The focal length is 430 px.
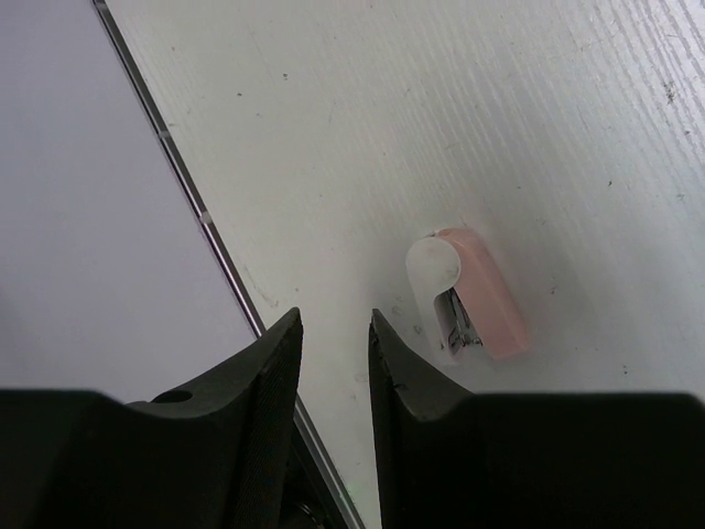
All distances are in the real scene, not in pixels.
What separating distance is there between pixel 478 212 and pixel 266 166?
12.9 cm

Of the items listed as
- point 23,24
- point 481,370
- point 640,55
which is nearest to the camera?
point 640,55

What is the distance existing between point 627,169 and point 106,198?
0.35m

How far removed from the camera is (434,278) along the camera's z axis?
0.20 m

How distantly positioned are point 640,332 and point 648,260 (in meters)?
0.03

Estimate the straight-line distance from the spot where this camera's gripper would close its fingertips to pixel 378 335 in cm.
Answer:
2.9

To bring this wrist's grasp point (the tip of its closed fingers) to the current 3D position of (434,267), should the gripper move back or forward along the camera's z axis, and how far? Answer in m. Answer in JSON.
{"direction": "forward", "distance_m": 0.045}

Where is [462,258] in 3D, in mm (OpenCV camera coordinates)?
(48, -6, 190)

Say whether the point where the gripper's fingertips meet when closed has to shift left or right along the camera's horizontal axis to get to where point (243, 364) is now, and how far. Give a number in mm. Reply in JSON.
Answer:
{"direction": "left", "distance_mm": 18}

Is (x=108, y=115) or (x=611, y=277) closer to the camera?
(x=611, y=277)

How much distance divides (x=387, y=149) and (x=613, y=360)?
0.14 meters

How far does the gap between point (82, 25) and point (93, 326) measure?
256mm

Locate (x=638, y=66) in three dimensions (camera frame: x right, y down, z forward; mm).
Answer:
(108, -77, 161)

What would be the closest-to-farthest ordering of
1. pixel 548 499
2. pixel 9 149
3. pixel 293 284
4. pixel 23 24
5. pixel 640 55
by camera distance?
pixel 548 499, pixel 640 55, pixel 293 284, pixel 23 24, pixel 9 149

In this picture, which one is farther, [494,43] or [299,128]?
[299,128]

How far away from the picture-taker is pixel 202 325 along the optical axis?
325 millimetres

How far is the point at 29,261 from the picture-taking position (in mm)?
438

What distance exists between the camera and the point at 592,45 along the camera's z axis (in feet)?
0.54

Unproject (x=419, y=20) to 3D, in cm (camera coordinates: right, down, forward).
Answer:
(3.0, -11.4, 19.4)

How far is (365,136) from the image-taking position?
222 mm

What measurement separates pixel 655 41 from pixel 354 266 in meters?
0.16

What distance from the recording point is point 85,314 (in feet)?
1.34

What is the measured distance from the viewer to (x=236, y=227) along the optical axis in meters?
0.28

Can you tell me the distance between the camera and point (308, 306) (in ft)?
0.89

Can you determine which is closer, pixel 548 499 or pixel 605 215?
pixel 548 499

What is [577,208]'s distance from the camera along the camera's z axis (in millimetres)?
183

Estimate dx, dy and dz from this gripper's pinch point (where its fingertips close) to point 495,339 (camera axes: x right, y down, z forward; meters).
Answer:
(0.070, 0.014, 0.044)
